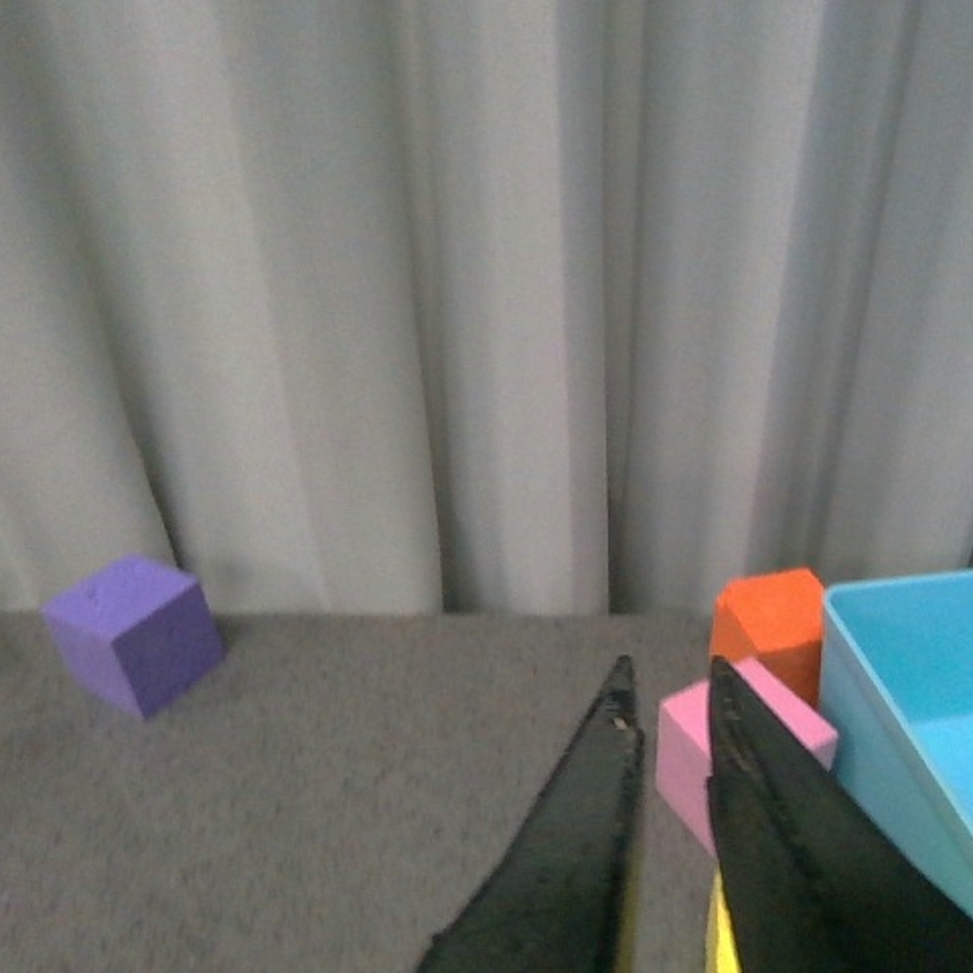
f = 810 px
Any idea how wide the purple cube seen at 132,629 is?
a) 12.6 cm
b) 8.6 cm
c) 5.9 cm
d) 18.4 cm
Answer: b
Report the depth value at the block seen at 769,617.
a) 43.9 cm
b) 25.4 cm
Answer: a
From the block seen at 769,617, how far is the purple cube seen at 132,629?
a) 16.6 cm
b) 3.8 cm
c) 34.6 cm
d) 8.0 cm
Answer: c
